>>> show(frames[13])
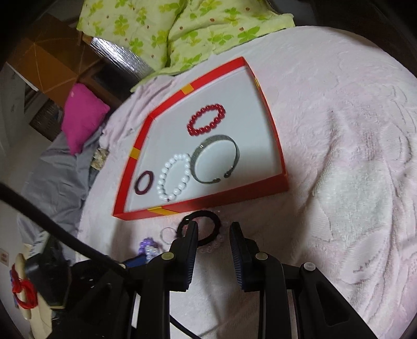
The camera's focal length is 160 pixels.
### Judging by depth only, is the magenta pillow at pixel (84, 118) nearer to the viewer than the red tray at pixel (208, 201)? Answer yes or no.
no

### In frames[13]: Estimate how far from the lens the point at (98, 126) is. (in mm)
693

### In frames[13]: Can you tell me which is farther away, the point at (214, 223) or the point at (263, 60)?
point at (263, 60)

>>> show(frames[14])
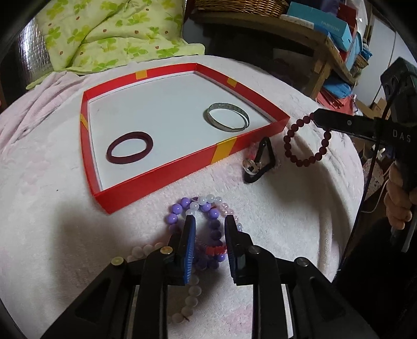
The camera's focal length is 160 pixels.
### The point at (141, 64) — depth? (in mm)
402

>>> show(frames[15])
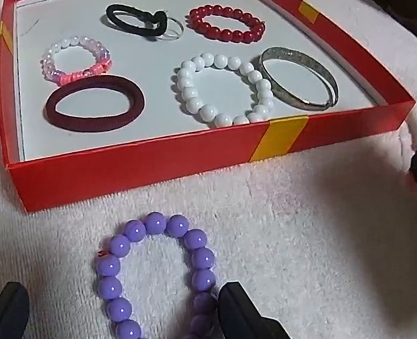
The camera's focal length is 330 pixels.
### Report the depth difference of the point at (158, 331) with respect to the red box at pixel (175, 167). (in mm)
-34

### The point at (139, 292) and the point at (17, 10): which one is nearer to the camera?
point at (139, 292)

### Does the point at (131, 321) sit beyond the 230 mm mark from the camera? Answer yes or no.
no

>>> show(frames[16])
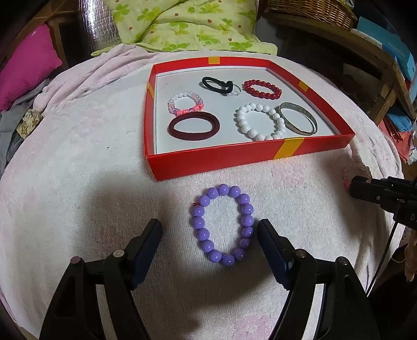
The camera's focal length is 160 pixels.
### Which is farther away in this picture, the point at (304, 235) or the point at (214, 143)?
point at (214, 143)

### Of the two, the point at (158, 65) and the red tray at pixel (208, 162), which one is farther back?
point at (158, 65)

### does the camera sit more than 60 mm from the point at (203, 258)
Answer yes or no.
yes

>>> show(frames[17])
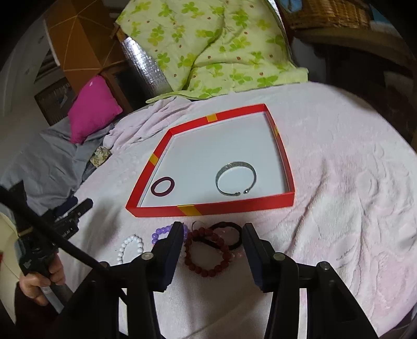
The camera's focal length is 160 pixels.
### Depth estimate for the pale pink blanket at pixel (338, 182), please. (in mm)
178

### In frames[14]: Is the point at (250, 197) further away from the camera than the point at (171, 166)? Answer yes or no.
yes

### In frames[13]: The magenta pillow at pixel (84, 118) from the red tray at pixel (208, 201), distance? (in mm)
935

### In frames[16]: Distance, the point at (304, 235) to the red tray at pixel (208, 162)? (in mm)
104

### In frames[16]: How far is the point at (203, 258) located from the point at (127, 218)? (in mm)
70

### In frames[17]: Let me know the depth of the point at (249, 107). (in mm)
349

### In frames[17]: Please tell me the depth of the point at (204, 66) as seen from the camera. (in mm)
694

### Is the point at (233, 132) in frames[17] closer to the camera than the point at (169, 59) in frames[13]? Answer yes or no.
yes

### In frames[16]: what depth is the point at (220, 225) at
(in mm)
119

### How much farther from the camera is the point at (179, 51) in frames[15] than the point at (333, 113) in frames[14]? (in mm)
114

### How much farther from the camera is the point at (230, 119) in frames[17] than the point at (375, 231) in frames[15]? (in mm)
210

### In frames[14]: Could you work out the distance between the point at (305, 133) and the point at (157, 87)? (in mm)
290

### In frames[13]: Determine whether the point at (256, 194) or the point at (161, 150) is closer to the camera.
point at (256, 194)

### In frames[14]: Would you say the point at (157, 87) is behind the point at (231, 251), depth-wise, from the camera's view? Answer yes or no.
yes

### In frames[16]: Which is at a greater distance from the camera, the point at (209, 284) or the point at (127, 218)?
point at (127, 218)

